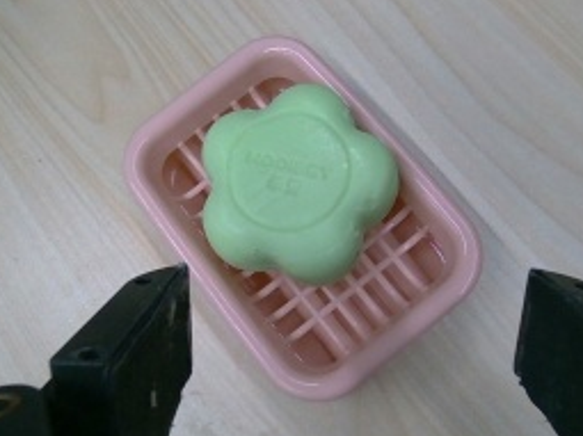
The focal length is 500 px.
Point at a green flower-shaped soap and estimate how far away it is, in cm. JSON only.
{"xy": [298, 183], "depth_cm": 15.3}
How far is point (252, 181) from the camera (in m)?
0.155
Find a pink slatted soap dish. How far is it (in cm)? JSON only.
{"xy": [414, 304], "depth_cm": 16.8}
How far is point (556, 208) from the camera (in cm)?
19.4
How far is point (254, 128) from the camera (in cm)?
15.9
